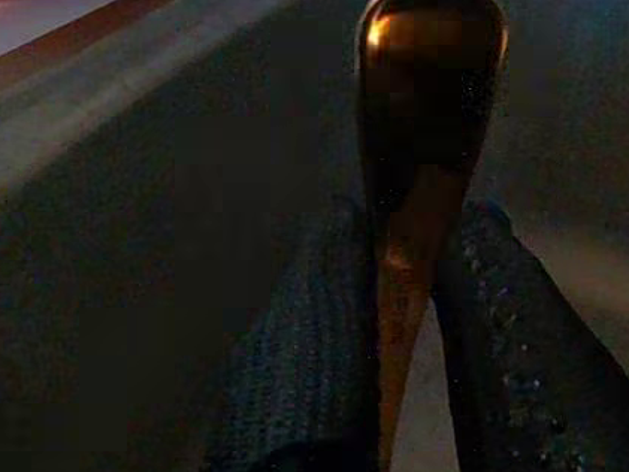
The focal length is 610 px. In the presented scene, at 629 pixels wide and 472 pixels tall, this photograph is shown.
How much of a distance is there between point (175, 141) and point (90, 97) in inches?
0.98

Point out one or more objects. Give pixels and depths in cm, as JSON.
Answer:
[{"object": "metal spoon", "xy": [428, 114], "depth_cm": 7.8}]

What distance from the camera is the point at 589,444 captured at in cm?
5.7

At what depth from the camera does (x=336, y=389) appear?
6.4 centimetres

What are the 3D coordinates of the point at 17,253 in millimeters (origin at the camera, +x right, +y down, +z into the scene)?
(-61, 3, 129)

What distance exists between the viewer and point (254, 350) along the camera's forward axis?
69 mm

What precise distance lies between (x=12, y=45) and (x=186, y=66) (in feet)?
0.14

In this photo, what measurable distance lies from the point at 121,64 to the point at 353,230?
9.5 centimetres

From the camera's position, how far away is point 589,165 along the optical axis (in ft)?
0.87

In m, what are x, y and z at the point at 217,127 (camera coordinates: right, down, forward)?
(-0.028, -0.032, 0.175)

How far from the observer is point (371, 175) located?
84mm

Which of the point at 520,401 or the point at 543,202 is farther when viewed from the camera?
the point at 543,202

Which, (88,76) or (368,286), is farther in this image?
(88,76)

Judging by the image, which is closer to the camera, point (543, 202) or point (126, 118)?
point (126, 118)

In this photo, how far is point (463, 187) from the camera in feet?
0.27

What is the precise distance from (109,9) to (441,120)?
0.13 m

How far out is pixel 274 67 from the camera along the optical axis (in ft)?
0.63

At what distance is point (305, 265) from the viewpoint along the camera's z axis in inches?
3.18
